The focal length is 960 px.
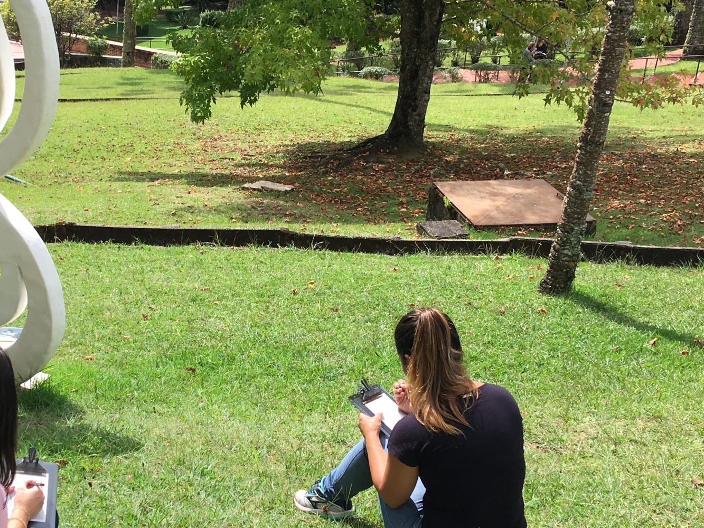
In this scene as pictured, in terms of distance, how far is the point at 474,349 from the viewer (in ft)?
24.2

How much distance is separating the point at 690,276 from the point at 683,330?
1551 mm

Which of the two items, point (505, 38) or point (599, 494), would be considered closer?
point (599, 494)

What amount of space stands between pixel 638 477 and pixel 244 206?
26.5 ft

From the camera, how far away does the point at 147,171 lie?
49.9 feet

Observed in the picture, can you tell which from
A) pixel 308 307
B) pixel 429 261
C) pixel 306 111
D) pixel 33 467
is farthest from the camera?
pixel 306 111

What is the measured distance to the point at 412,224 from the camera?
38.8 ft

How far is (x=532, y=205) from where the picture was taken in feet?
38.8

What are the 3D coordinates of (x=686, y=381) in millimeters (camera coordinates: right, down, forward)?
(2253, 796, 6904)

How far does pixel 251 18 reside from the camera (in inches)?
561

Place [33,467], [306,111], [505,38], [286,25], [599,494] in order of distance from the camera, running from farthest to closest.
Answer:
[306,111]
[505,38]
[286,25]
[599,494]
[33,467]

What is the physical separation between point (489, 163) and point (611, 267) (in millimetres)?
6105

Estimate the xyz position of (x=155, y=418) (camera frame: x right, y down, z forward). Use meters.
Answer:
(-1.24, 0.98, 5.97)

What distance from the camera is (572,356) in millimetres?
7315

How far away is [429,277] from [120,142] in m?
10.1

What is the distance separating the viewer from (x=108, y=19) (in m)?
41.7

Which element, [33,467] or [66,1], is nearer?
[33,467]

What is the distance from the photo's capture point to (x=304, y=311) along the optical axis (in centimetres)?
804

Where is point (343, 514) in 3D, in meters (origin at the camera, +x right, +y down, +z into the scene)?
(-0.05, 1.23, 4.79)

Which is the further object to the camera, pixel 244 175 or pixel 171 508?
pixel 244 175

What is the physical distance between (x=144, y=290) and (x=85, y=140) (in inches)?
387

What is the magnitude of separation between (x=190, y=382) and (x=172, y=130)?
42.3 feet

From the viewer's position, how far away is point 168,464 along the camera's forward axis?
5.26m
